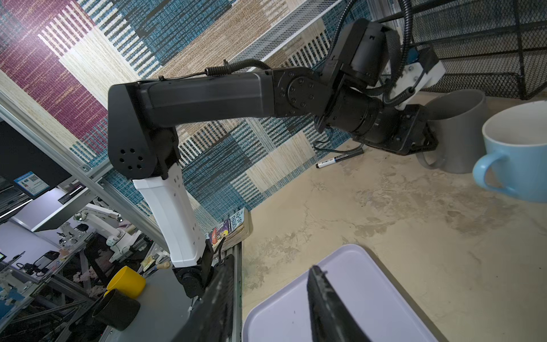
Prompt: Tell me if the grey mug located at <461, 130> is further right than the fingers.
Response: yep

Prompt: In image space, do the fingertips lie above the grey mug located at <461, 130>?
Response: nope

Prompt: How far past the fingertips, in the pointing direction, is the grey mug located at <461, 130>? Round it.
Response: 0.23 m

